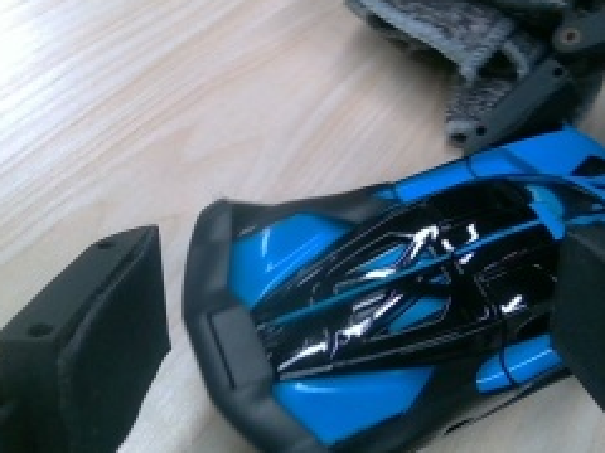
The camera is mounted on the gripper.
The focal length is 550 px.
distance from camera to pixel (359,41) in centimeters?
roughly 22.5 cm

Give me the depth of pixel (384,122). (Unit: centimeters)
roughly 20.1 cm

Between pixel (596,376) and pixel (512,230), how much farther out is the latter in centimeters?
roughly 5.7 cm

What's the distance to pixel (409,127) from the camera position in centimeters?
roughly 20.0 cm

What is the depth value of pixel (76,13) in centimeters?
roughly 21.8 cm

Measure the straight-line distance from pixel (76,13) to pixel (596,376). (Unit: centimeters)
roughly 22.0 cm

